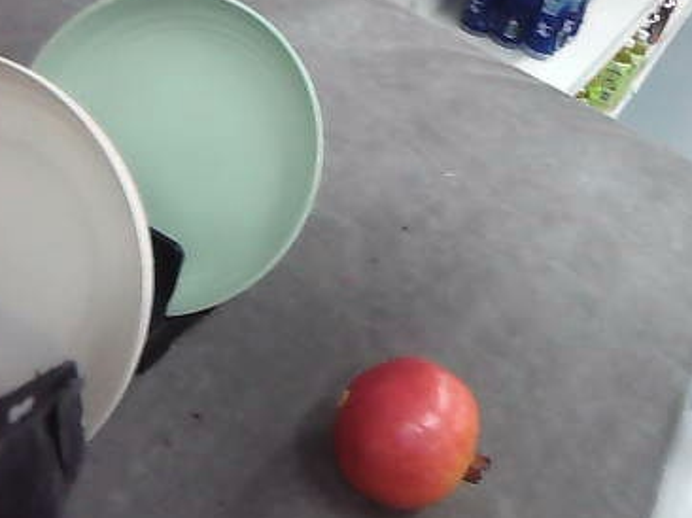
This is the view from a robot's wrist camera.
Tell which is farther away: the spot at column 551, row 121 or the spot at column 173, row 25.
The spot at column 551, row 121.
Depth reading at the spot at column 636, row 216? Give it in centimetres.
About 80.9 cm.
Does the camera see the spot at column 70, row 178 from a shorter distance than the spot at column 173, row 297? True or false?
True.
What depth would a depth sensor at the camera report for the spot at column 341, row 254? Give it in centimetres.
About 65.9 cm.
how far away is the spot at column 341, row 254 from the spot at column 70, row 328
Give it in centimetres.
About 26.3 cm.
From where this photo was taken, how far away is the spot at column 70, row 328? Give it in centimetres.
About 43.2 cm.
